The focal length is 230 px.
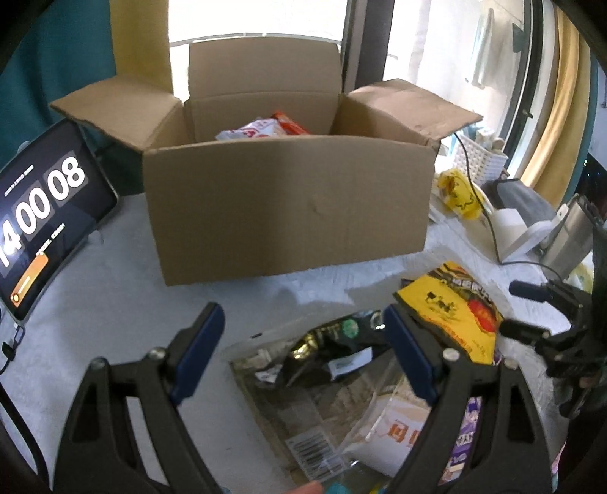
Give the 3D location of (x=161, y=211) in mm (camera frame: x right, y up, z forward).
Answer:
(-100, 25, 143)

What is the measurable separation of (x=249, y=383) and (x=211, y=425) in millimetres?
51

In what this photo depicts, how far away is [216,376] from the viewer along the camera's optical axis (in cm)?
15.6

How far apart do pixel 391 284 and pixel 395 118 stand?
0.210 m

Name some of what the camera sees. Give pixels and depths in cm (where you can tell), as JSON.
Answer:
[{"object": "clock", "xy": [41, 212]}, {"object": "white-red packet", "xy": [252, 130], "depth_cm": 23.9}, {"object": "open cardboard box", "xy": [288, 205], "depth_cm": 17.1}, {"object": "clear packet", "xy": [311, 398]}]

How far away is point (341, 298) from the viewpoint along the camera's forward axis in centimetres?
22.0

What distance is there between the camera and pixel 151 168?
0.129 metres

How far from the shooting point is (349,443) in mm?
108

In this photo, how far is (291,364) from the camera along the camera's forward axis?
129 millimetres

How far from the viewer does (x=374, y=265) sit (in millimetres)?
252

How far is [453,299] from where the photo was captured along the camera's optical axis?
17.4 centimetres

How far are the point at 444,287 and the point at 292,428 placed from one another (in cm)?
17.8

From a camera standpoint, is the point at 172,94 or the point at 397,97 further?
the point at 397,97

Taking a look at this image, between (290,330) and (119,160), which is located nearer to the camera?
(290,330)

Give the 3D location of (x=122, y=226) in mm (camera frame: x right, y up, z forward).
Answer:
(-244, 28, 249)

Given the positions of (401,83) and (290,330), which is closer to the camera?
(290,330)

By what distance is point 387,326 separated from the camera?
0.103 m

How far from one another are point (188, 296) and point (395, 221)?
0.695 ft
